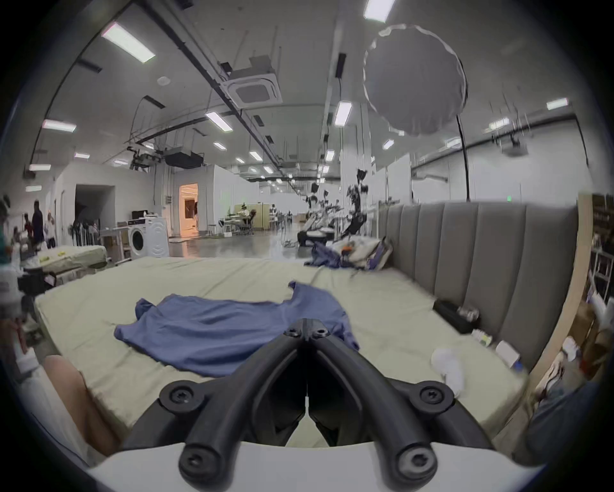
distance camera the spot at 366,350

0.34m.

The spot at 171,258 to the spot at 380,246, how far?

1.46m.

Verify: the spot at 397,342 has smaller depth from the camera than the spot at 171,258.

Yep.

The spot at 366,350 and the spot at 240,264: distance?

0.89m.

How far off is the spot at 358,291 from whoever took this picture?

0.66m.

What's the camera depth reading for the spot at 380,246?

0.94m.

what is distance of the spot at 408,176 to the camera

2.35m.

